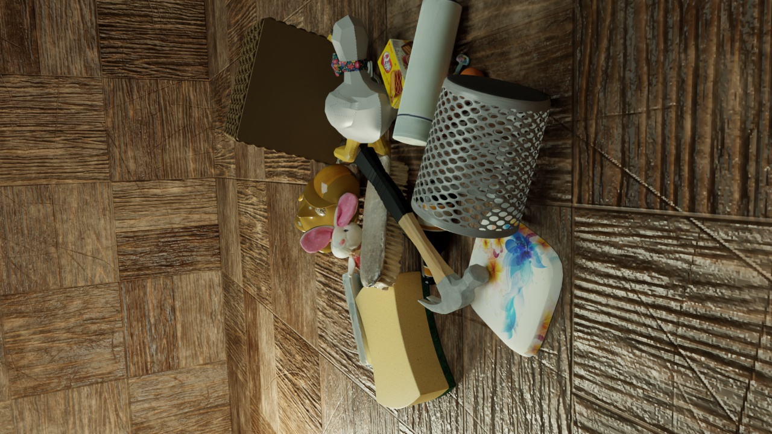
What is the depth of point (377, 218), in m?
1.021
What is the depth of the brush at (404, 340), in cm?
108.7
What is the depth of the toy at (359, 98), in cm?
105.2
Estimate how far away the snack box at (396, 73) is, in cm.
96.9
